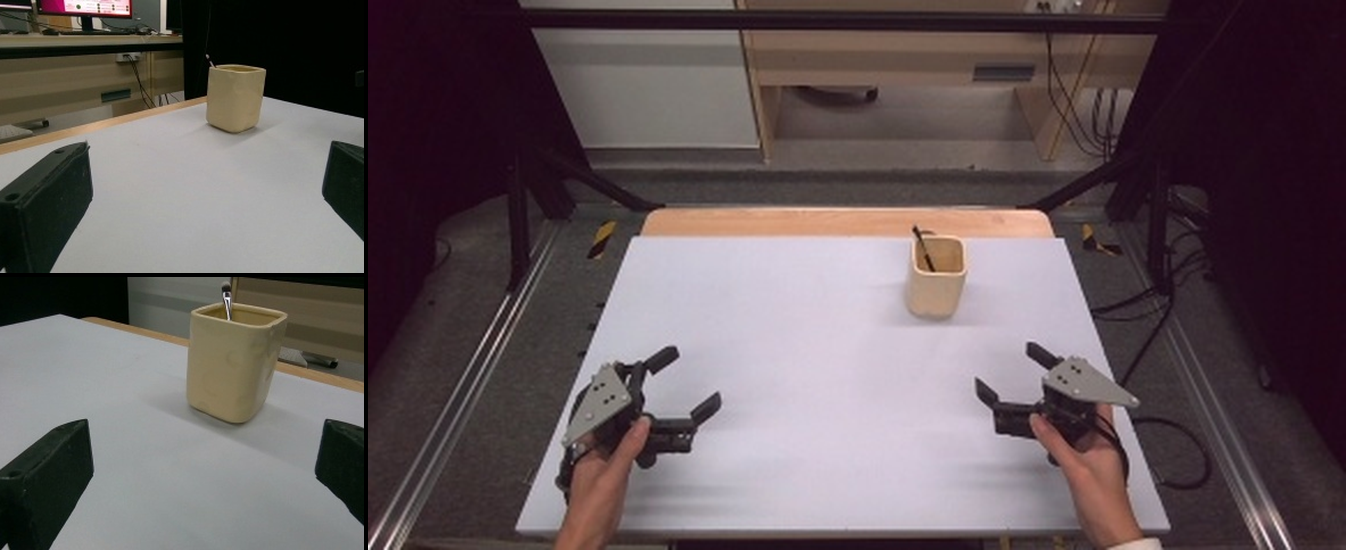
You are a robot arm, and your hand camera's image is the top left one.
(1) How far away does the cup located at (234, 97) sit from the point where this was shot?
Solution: It's about 16 in away.
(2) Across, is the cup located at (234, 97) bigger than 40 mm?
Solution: Yep.
